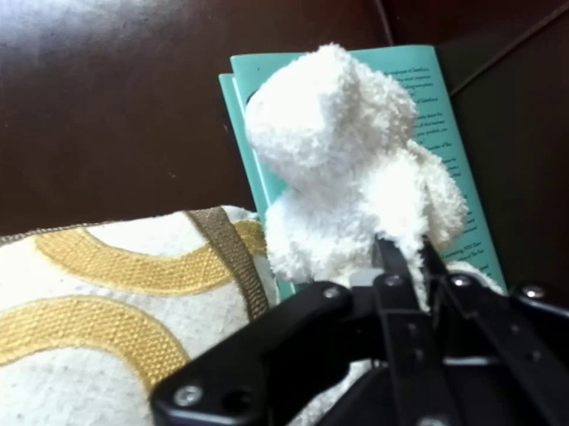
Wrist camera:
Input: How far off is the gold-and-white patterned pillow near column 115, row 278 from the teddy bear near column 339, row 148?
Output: Approx. 10.4 centimeters.
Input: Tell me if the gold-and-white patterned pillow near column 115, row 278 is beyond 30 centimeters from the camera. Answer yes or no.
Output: No.
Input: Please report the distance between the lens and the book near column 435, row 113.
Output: Approx. 28.8 centimeters.
